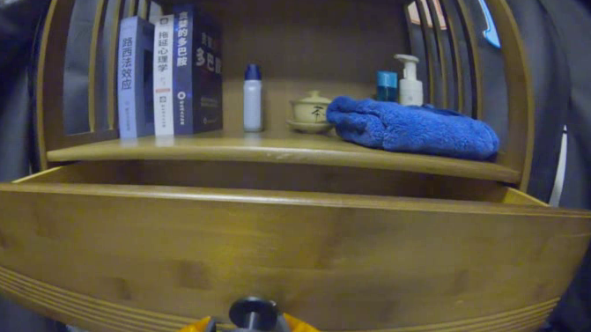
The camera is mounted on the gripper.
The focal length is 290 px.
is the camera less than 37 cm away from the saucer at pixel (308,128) no
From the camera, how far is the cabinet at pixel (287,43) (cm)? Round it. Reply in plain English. The cabinet at pixel (287,43) lies at roughly 56 cm from the camera.
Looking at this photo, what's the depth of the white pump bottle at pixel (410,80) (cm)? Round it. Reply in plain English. The white pump bottle at pixel (410,80) is at a depth of 48 cm.
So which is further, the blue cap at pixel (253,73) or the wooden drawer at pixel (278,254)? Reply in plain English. Looking at the blue cap at pixel (253,73) and the wooden drawer at pixel (278,254), the one further back is the blue cap.
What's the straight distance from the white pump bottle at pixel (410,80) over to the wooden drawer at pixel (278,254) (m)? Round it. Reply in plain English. The distance separating the white pump bottle at pixel (410,80) and the wooden drawer at pixel (278,254) is roughly 0.47 m.
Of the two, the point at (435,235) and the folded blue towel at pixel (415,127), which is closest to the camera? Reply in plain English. Between the point at (435,235) and the folded blue towel at pixel (415,127), the lens is nearest to the point at (435,235).
